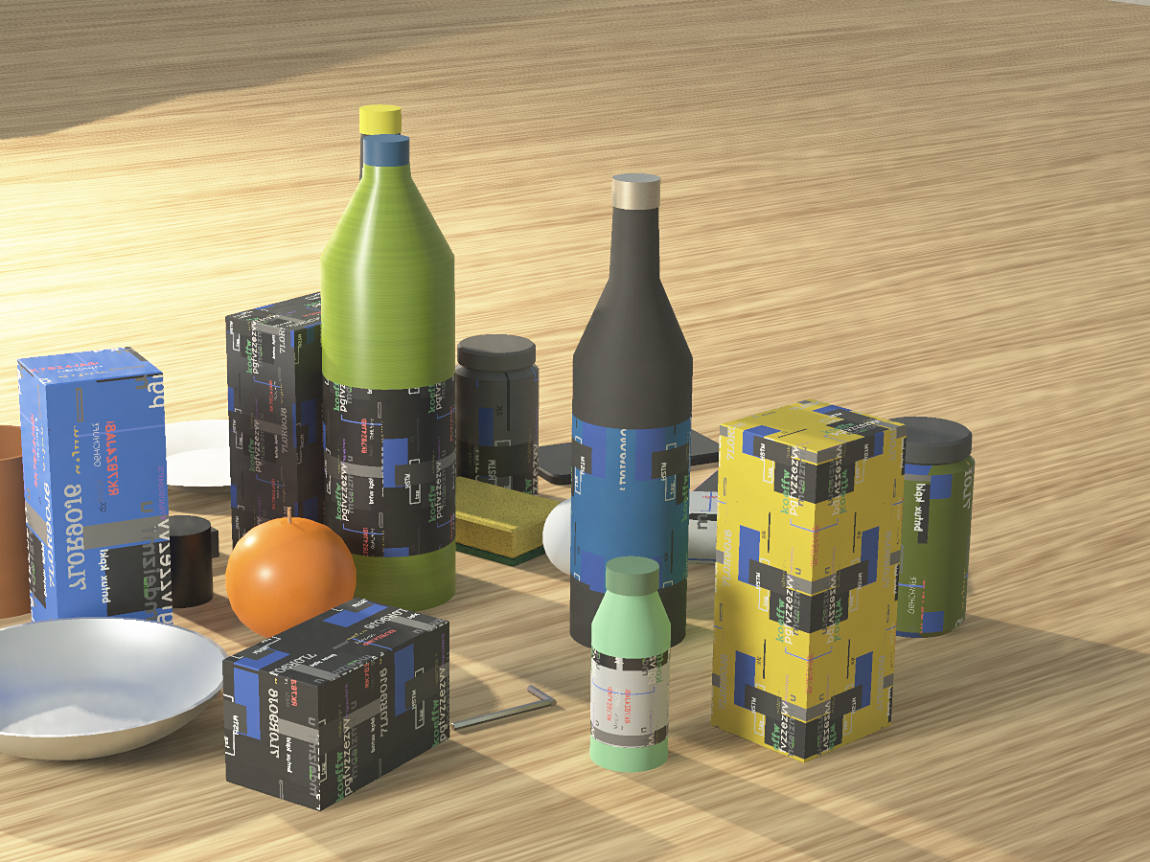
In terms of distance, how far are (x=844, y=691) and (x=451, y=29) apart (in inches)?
123.19

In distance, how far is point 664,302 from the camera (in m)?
1.52

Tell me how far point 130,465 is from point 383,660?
24.5 centimetres

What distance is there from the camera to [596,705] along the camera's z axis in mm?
1388

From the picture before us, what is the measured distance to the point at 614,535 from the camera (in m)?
1.54

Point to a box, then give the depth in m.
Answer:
(95,486), 1.497 m

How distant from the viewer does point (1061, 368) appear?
223.2 centimetres

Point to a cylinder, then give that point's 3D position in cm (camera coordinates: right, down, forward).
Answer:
(191, 560), at (-25.5, 8.6, 161.9)

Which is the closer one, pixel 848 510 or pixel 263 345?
pixel 848 510

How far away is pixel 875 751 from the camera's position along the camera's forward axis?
1420 mm

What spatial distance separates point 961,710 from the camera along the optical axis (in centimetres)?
147.9

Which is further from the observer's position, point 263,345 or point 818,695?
point 263,345

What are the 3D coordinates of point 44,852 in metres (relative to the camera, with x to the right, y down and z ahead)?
(-0.279, 0.222, 1.284)

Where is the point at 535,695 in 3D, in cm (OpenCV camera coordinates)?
(-2.4, 16.2, 149.1)

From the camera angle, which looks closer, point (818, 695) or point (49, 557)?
point (818, 695)

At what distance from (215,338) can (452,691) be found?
34.55 inches

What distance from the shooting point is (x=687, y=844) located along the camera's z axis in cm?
130.3

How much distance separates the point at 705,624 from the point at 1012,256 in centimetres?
118.0

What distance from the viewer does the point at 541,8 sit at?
4.70 m
